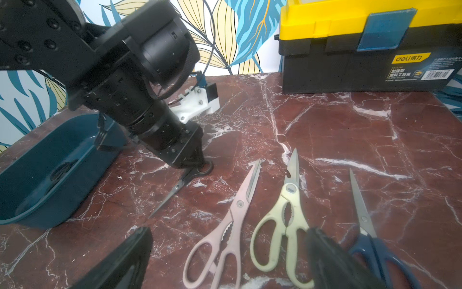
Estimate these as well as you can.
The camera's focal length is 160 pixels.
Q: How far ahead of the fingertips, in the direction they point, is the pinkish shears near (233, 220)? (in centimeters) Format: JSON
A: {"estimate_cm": 10.7}
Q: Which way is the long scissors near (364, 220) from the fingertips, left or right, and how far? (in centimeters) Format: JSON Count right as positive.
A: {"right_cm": 18.3}
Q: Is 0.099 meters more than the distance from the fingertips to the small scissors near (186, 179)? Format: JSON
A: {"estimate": false}
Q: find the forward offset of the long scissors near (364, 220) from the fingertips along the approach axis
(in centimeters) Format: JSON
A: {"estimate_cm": 9.0}
